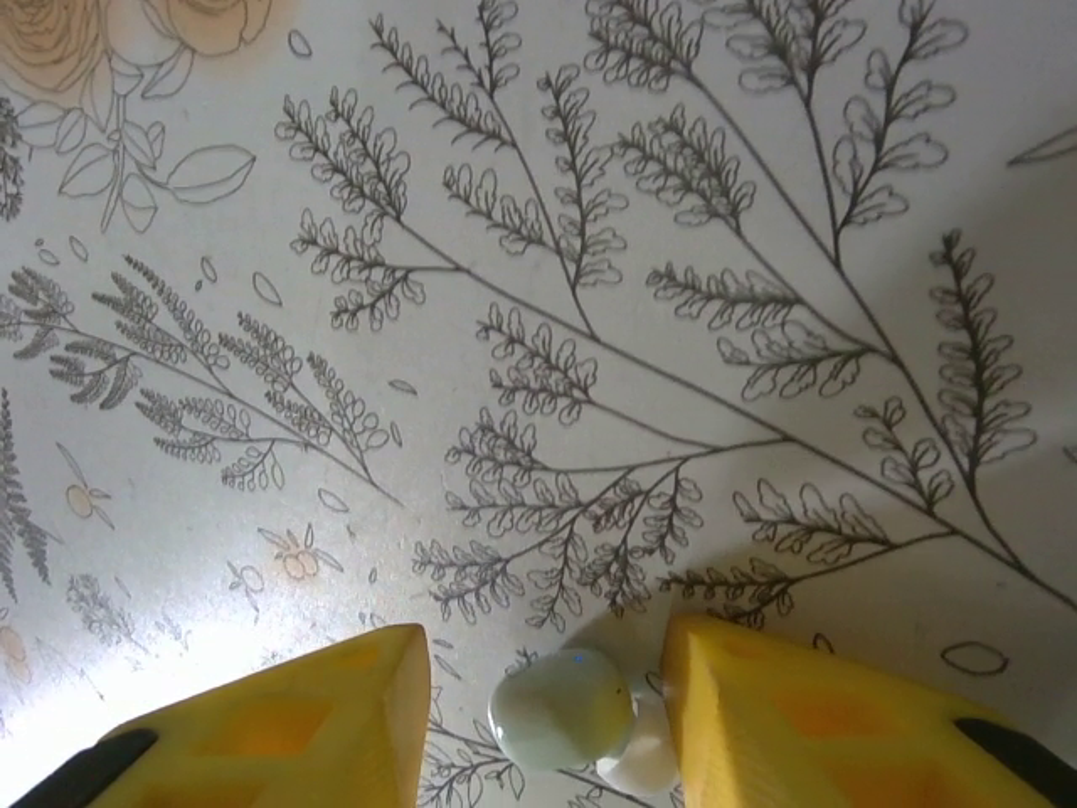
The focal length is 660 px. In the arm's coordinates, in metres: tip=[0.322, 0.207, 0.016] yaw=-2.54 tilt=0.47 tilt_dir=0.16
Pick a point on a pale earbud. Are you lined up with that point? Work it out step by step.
Pale earbud: pixel (562, 707)
Where the gripper would land: (551, 653)
Offset right in the image ≈ 0.003 m
Offset up in the image ≈ -0.004 m
Image right, in the arm's axes = (cos(yaw), sin(yaw)) = (cos(-2.54), sin(-2.54)) = (-0.824, -0.566)
Image up, in the arm's axes = (-sin(yaw), cos(yaw)) = (0.566, -0.824)
Move = offset right * image right + offset up * image up = 0.003 * (-0.824, -0.566) + (-0.004) * (0.566, -0.824) = (-0.005, 0.002) m
Target = tip + move = (0.322, 0.207) + (-0.005, 0.002) = (0.317, 0.209) m
Length of the move = sqrt((-0.005)^2 + 0.002^2) = 0.005 m
Lined up (within 0.02 m)? 0.005 < 0.02, so yes
